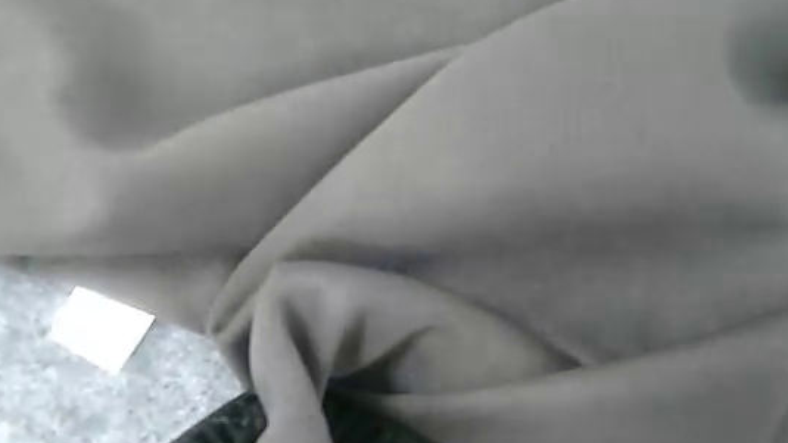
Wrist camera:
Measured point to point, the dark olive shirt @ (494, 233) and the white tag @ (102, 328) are seven centimetres apart.
